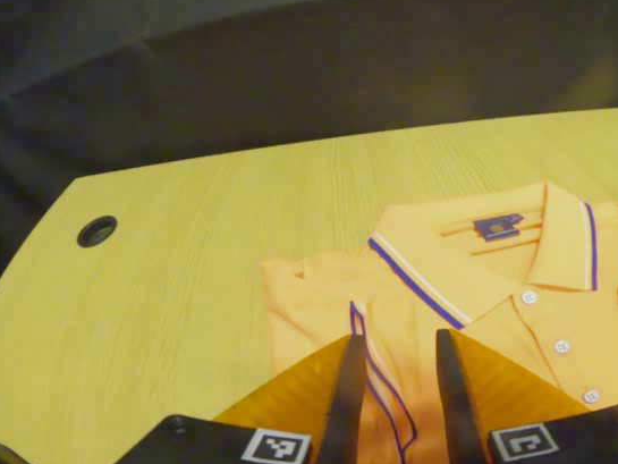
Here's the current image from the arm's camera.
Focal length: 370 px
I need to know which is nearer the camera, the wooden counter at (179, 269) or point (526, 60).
The wooden counter at (179, 269).
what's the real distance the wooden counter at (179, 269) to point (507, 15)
482 millimetres.
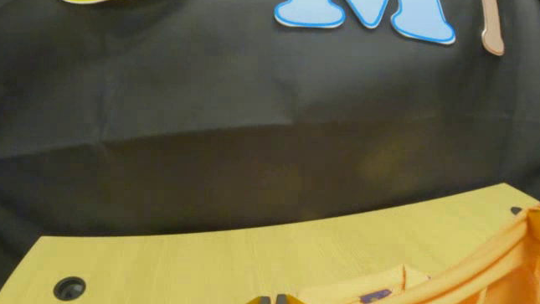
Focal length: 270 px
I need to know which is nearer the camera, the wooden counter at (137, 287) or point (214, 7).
The wooden counter at (137, 287).
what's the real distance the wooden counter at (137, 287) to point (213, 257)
123 millimetres.
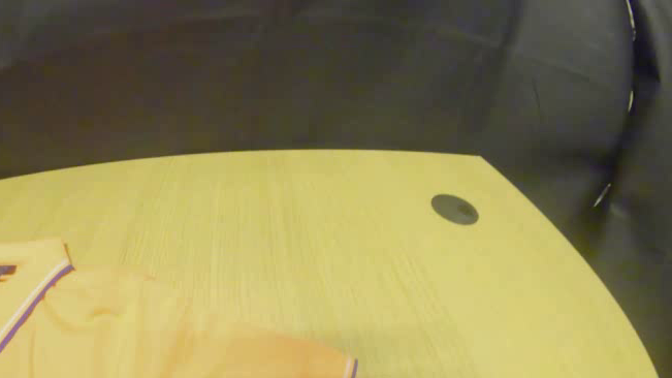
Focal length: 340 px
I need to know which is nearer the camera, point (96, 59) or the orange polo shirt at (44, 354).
The orange polo shirt at (44, 354).
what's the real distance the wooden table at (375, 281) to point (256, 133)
261 millimetres.
